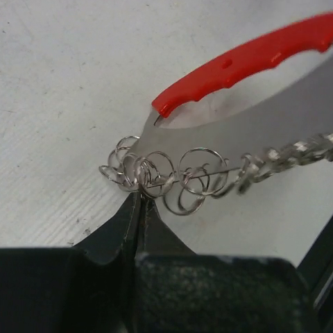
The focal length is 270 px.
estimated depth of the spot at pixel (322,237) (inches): 8
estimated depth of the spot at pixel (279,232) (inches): 7
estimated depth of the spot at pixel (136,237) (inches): 3
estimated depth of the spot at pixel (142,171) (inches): 7
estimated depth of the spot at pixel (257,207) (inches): 8
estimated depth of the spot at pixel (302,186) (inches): 8
